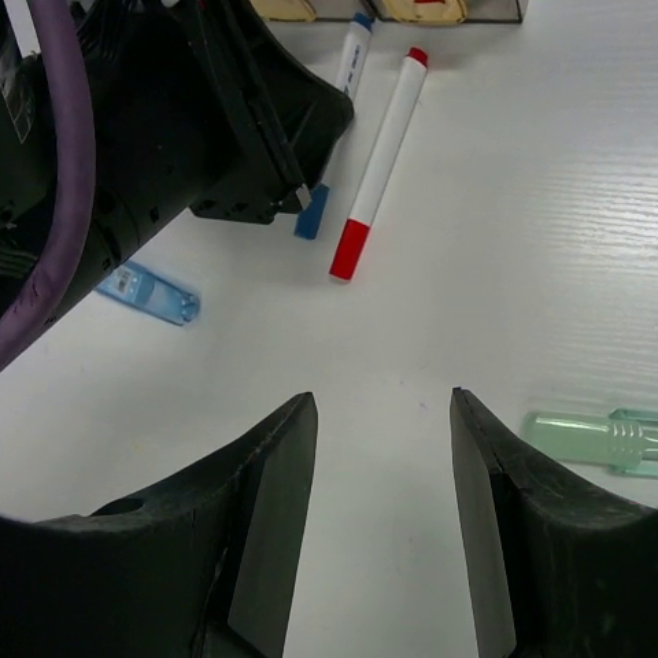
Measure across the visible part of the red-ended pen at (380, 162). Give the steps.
Physical span: about 12.4 cm
Edges: (339, 279), (421, 49)
Span in the image = sqrt((421 - 339)^2 + (279 - 49)^2) = 244 px
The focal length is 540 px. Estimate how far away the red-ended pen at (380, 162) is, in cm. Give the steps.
Distance from the camera = focal length * physical span / span in the image = 540 * 12.4 / 244 = 27.4 cm
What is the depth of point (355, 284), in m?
0.282
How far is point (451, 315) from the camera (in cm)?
26.4
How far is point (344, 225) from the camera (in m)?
0.280
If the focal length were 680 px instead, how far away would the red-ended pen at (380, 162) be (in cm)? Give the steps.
Distance from the camera = focal length * physical span / span in the image = 680 * 12.4 / 244 = 34.6 cm
